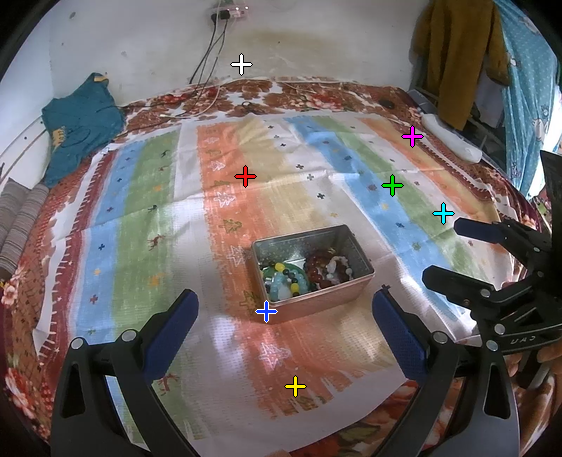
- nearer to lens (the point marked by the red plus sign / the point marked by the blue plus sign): the point marked by the blue plus sign
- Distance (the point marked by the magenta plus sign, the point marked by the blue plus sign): 0.97 metres
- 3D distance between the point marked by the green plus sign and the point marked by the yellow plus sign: 0.49 metres
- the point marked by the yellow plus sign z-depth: 0.19 metres
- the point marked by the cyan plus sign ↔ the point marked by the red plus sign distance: 0.51 metres
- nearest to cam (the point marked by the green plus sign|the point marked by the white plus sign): the point marked by the green plus sign
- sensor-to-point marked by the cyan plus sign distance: 0.45 metres
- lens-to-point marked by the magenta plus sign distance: 0.79 metres
